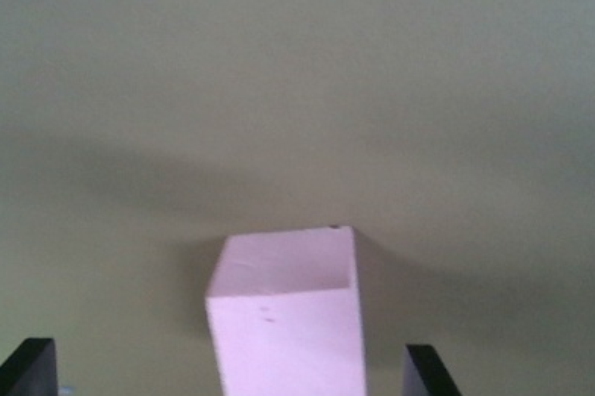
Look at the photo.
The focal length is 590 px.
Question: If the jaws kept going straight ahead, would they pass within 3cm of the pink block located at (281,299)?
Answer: yes

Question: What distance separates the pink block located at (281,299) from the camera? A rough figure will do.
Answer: 24cm

